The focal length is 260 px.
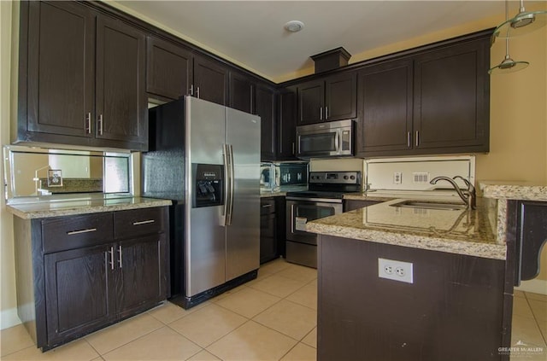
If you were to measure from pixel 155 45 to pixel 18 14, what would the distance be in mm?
880

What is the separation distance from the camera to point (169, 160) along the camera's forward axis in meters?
2.25

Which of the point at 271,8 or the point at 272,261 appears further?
the point at 272,261

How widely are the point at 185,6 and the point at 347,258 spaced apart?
2.52m

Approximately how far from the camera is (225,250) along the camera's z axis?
243 centimetres

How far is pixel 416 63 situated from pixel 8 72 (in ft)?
11.5

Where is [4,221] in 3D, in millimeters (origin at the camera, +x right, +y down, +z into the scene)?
(-1936, 295, 1905)

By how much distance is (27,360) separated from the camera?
154 cm

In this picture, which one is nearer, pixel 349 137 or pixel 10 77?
pixel 10 77

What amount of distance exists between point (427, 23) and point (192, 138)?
2.59m

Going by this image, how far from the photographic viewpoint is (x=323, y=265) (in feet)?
3.60

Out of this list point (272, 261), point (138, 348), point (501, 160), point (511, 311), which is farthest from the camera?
point (272, 261)

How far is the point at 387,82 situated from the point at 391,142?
66 centimetres

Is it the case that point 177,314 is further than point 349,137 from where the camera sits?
No

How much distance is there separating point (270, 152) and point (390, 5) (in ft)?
6.71

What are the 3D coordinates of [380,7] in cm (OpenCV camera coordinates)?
(96, -156, 238)

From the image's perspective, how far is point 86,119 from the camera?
1.97 meters

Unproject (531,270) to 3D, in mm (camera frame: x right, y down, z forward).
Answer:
(750, 261, 770)

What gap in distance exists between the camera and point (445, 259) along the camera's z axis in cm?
87

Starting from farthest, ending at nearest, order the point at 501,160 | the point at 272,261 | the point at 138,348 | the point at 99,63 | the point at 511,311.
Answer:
the point at 272,261, the point at 501,160, the point at 99,63, the point at 138,348, the point at 511,311

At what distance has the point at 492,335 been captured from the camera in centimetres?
80

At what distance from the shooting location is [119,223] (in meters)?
1.88

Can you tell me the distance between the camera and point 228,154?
2.41 m
